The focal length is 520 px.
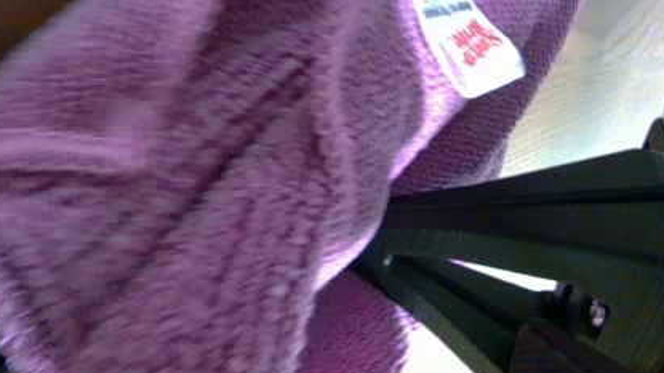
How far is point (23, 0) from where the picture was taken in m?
0.071

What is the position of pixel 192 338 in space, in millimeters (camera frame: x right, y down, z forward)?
(-20, 22, 75)

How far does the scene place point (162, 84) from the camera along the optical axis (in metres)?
0.079

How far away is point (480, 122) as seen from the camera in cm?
15.2

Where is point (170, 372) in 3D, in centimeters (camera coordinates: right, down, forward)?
(-2.3, 2.7, 7.4)

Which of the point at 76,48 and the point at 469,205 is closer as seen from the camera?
the point at 76,48

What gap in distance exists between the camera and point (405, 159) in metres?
0.113

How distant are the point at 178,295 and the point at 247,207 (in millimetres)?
17

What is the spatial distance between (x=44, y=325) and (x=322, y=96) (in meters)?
0.056

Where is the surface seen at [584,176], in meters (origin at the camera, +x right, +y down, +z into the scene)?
(0.057, -0.002, 0.122)

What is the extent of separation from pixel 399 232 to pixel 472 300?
0.031 metres

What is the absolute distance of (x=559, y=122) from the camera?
351 millimetres

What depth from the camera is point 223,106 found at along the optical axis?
86mm

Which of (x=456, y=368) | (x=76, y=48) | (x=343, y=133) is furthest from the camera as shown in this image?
(x=456, y=368)

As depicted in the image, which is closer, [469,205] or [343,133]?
[343,133]

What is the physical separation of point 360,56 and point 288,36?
1.5 cm

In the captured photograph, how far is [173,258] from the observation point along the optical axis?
0.256 ft

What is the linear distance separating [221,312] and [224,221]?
0.014m

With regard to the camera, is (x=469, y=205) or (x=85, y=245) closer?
(x=85, y=245)

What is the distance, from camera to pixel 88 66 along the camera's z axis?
7.3 cm

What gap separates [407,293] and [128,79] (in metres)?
0.094

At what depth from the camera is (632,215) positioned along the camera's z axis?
0.350ft

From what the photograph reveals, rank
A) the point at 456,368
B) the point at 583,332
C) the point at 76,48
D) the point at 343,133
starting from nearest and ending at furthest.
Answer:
the point at 76,48
the point at 343,133
the point at 583,332
the point at 456,368
